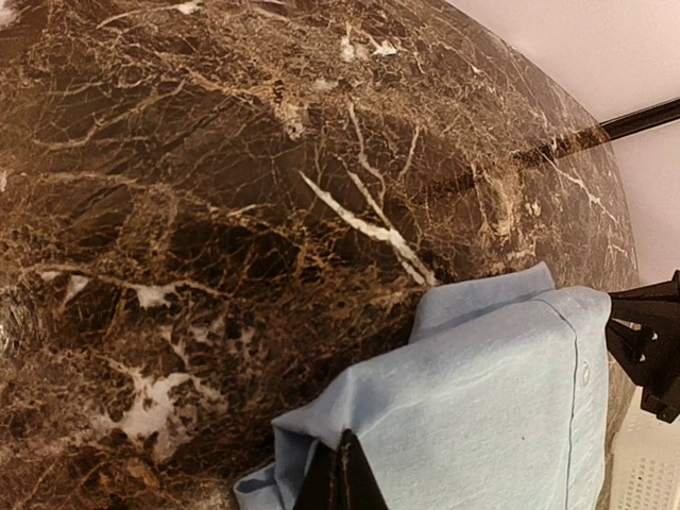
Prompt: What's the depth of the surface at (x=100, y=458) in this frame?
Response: Looks like 0.080 metres.

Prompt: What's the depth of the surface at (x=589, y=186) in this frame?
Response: Looks like 0.341 metres.

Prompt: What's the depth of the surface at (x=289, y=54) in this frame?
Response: Looks like 0.138 metres.

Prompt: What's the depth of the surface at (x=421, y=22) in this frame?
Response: Looks like 0.200 metres.

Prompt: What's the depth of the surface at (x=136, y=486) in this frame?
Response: Looks like 0.083 metres.

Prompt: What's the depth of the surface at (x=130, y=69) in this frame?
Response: Looks like 0.101 metres.

